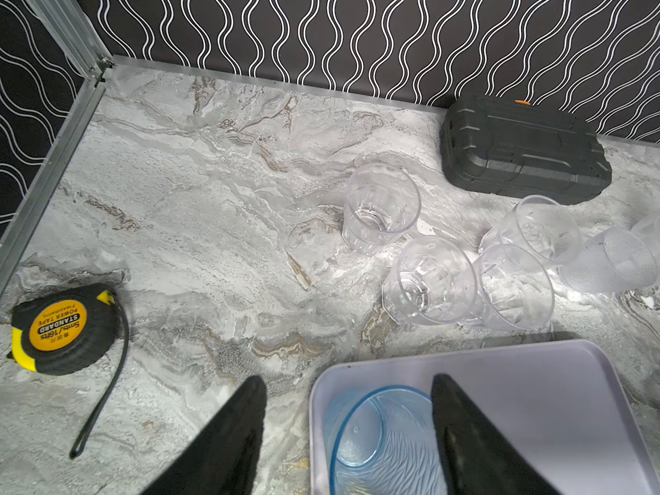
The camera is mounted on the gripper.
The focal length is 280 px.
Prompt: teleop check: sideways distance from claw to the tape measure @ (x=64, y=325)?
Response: left by 25.2cm

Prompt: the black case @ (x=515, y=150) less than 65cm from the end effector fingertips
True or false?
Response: true

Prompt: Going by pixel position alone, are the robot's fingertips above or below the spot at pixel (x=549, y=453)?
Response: above

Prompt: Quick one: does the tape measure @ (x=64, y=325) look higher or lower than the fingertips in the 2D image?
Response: higher

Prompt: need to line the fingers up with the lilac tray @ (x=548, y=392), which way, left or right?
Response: right

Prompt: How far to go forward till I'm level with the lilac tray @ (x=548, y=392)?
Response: 15.3cm

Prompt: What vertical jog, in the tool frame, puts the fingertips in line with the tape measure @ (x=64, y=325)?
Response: down by 9.0cm

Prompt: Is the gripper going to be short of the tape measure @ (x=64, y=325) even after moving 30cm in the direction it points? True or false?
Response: false

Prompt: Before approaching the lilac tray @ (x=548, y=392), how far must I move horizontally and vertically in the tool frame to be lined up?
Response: right by 23.6cm; down by 22.2cm

